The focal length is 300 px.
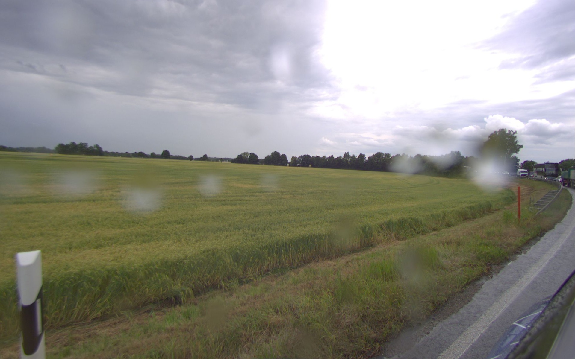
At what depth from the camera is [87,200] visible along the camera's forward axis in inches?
581

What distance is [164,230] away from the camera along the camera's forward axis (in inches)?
357

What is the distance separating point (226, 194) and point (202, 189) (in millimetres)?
3830

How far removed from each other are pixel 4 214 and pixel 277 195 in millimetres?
14458

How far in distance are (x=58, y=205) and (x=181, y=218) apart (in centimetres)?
644

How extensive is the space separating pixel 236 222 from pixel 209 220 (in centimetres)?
105

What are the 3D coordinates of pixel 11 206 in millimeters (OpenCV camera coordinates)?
(-11257, 1231, 12309)

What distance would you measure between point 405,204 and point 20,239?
19.2 metres

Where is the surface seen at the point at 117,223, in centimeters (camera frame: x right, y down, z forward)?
(-548, 150, 979)

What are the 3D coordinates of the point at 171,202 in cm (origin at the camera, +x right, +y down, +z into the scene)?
(-598, 134, 1584)

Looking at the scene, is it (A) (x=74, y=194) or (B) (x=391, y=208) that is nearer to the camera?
(B) (x=391, y=208)

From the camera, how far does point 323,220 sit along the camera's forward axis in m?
11.5

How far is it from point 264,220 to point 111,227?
504cm

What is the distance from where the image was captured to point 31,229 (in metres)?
8.67

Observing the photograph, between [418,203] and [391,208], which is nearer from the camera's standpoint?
[391,208]

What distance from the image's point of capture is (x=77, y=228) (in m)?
8.89

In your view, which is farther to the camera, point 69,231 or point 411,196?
point 411,196

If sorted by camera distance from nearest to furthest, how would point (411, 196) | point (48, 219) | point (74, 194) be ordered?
point (48, 219) → point (74, 194) → point (411, 196)

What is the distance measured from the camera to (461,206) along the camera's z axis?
53.8ft

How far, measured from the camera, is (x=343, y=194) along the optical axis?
1010 inches

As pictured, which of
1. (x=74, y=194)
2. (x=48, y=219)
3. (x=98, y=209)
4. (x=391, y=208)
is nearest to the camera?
(x=48, y=219)

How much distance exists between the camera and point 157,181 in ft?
98.8

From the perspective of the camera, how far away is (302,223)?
1092 cm
